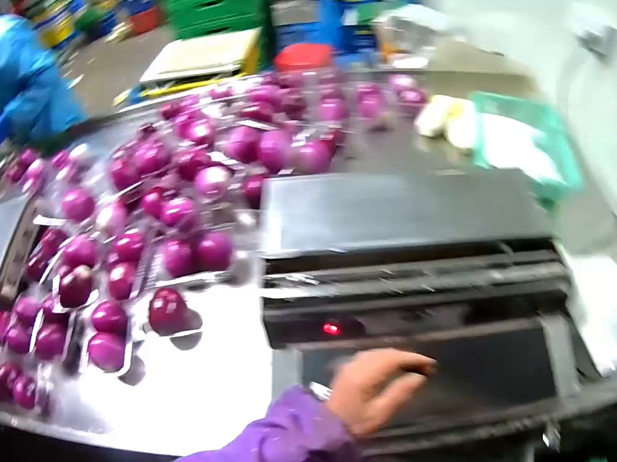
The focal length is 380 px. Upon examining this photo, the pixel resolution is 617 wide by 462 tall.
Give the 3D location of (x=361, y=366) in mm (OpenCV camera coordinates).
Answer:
(49, 129, 339)

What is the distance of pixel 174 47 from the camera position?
169.8 cm

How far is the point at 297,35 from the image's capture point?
2.24 meters

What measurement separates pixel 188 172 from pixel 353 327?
49.2 centimetres

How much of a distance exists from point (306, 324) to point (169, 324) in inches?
10.87

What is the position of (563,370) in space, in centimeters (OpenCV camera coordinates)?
(38.8, 21.5, 45.0)

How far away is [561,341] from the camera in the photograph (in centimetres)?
46.9

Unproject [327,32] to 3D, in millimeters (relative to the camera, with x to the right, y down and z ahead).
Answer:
(85, -1290, 2194)

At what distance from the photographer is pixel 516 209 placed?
0.56 m

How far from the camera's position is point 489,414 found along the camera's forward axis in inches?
18.66

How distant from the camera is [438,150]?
92.7cm

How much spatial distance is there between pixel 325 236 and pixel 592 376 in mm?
526

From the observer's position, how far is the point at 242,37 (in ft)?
5.54

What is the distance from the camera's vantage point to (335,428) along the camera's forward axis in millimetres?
307

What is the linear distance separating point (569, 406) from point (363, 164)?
2.357 feet

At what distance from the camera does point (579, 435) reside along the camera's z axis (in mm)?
611

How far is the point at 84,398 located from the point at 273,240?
51.9 centimetres

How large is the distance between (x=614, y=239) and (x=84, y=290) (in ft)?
3.93
